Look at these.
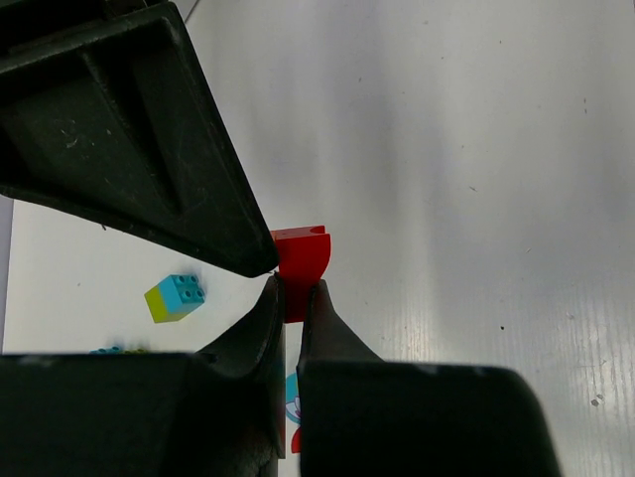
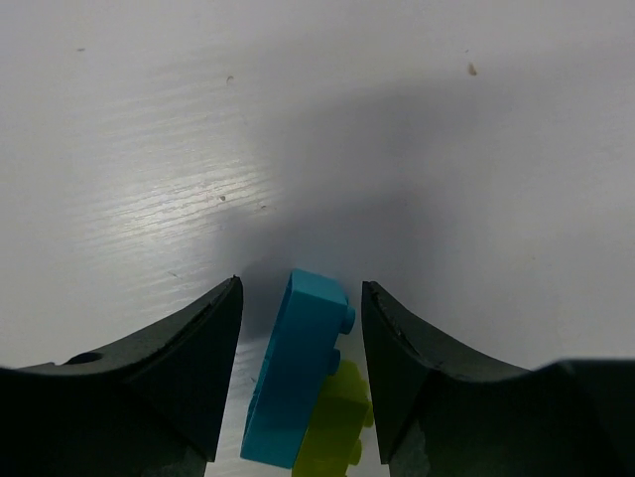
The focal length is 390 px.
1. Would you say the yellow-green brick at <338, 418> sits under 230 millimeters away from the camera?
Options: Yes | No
Yes
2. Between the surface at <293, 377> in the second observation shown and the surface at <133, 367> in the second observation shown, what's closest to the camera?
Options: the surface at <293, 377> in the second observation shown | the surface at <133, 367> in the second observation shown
the surface at <133, 367> in the second observation shown
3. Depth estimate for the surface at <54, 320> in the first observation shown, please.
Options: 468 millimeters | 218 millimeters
468 millimeters
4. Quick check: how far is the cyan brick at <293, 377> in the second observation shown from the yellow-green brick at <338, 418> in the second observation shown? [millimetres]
22 millimeters
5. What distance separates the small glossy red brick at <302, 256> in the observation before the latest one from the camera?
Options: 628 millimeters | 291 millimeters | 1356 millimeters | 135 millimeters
135 millimeters
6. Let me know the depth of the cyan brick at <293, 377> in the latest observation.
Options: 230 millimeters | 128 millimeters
128 millimeters
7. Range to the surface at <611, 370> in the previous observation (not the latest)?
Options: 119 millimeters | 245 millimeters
245 millimeters
